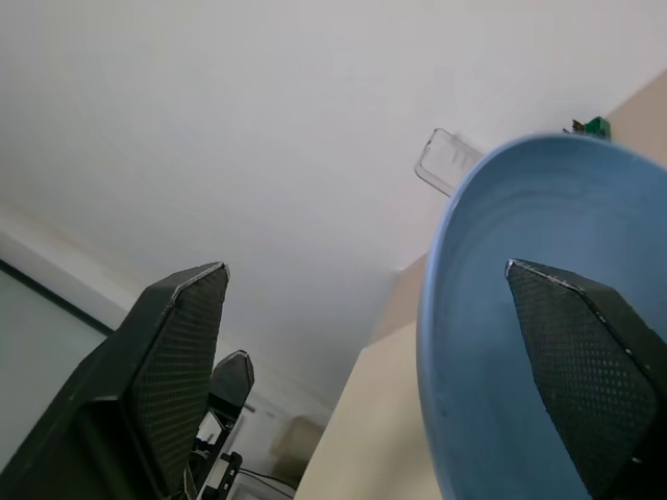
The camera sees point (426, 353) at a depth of 93 millimeters.
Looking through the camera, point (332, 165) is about 751 millimeters away.
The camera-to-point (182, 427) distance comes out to 71 millimeters.
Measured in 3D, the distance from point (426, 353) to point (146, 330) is 59 millimeters.
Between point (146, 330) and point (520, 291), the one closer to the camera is point (146, 330).
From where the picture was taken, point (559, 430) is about 80 millimeters away.
